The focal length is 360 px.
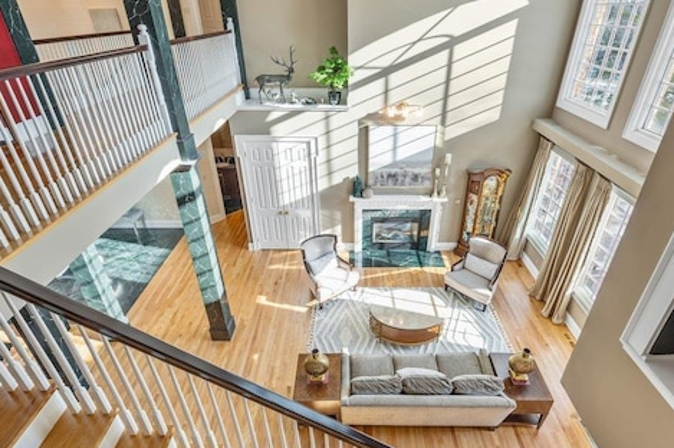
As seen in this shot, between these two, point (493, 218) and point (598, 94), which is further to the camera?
point (493, 218)

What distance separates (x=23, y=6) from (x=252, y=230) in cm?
522

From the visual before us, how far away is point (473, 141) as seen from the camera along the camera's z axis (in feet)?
18.3

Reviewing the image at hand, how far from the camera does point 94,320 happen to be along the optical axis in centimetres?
139

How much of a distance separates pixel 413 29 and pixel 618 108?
273cm

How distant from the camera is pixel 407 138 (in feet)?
18.2

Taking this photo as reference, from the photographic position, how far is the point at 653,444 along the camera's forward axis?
1.12 metres

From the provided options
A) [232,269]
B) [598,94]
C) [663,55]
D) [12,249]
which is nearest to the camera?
[12,249]

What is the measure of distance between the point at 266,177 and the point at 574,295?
4.87m

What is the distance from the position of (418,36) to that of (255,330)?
470 centimetres

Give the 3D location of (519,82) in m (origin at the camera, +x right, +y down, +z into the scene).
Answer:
(2.71, -2.10, 5.10)

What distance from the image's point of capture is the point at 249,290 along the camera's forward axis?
5.90 meters

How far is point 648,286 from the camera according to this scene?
3.74 ft

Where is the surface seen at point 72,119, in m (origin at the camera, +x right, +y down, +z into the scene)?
(-1.73, -0.69, 2.43)

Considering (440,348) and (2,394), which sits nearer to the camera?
(2,394)

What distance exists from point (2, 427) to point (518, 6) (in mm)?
6154

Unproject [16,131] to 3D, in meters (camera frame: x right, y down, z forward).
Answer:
(-1.73, -0.51, 2.03)

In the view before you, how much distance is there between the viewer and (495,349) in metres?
4.75

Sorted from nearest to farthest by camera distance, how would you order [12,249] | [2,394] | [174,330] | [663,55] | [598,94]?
[2,394], [12,249], [663,55], [598,94], [174,330]

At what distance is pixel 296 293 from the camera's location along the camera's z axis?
5805 millimetres

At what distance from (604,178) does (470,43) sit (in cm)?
252

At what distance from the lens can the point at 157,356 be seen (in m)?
1.48

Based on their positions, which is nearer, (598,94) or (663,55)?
(663,55)
